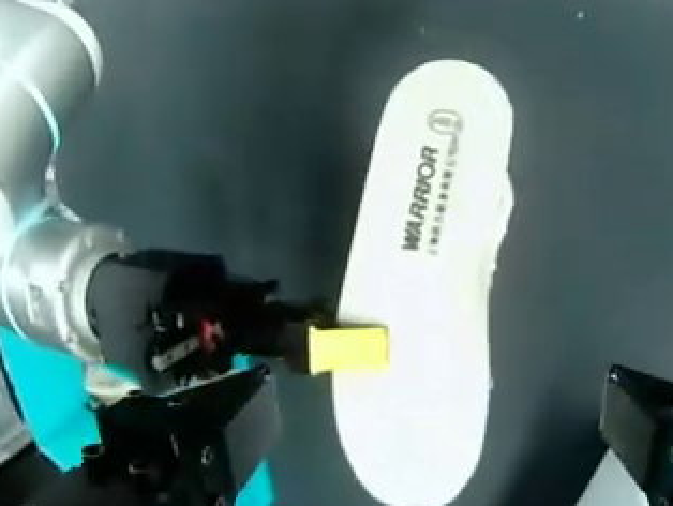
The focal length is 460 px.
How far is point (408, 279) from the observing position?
0.221m

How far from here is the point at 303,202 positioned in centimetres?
41.2

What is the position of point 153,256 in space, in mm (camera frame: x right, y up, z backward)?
(-118, -4, -274)

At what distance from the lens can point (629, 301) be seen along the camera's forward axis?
0.307 m

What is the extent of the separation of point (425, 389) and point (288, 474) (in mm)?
402

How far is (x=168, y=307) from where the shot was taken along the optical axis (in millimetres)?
226

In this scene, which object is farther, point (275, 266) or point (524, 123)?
point (275, 266)

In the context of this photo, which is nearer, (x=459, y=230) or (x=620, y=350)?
(x=459, y=230)

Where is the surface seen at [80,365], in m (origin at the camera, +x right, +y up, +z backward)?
(-0.454, -0.197, -0.681)

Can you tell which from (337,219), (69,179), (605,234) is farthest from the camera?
(69,179)

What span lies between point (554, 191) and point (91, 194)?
1.881ft

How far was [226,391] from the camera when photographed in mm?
98

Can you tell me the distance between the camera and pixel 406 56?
13.20 inches

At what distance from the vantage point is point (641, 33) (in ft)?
0.815

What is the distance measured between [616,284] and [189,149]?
0.430 metres

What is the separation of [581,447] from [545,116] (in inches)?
12.17

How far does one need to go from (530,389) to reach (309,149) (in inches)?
11.48

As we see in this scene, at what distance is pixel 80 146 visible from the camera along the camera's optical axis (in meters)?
0.558

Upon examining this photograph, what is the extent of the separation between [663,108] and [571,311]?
181 millimetres

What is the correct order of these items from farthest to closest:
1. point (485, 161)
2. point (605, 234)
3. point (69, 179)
point (69, 179), point (605, 234), point (485, 161)

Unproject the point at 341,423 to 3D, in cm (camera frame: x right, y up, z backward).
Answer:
(0.0, -9.6, -24.3)

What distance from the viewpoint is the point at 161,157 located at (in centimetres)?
48.3
